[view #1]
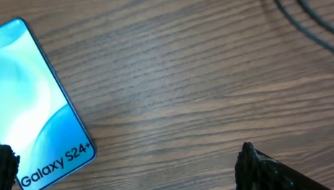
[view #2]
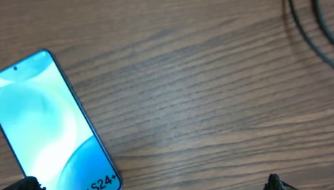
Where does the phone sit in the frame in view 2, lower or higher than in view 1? Lower.
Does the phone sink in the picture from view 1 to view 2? Yes.
